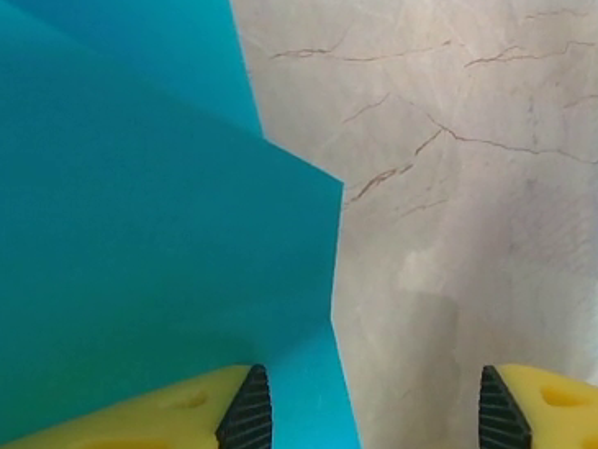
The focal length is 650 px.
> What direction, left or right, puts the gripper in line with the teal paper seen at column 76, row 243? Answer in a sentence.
The side of the gripper that the teal paper seen at column 76, row 243 is on is the left.
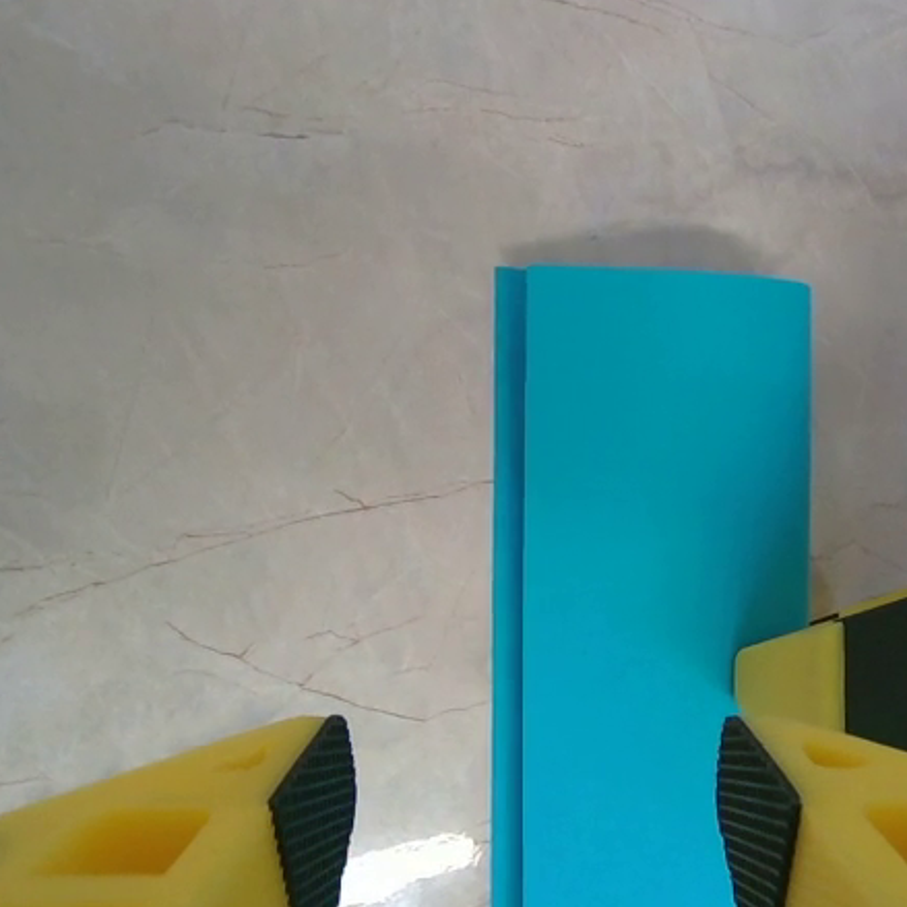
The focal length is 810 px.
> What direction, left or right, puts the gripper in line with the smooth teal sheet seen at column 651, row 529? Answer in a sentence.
The side of the gripper that the smooth teal sheet seen at column 651, row 529 is on is the right.
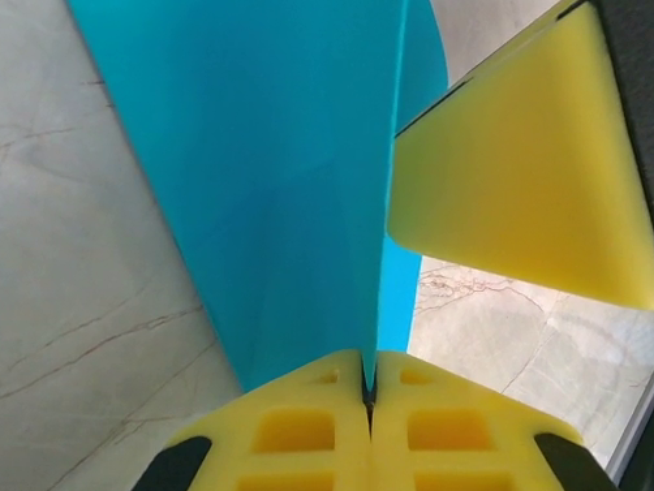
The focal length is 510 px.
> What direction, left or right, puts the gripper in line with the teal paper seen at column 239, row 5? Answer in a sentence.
The side of the gripper that the teal paper seen at column 239, row 5 is on is the left.
